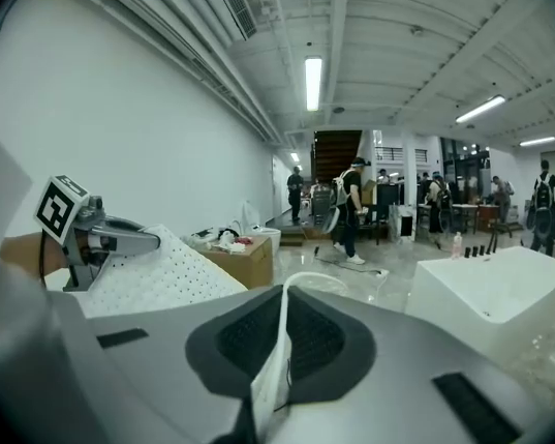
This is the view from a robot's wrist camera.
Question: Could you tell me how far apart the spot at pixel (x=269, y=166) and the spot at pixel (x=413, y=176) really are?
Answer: about 3.84 m

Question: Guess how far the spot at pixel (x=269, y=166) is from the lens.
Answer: about 4.33 m

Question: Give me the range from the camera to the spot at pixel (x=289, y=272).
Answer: about 2.19 m

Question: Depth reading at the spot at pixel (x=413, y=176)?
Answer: about 2.83 m

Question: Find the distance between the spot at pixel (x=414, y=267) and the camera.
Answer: about 1.79 m

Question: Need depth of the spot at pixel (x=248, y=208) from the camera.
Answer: about 2.82 m

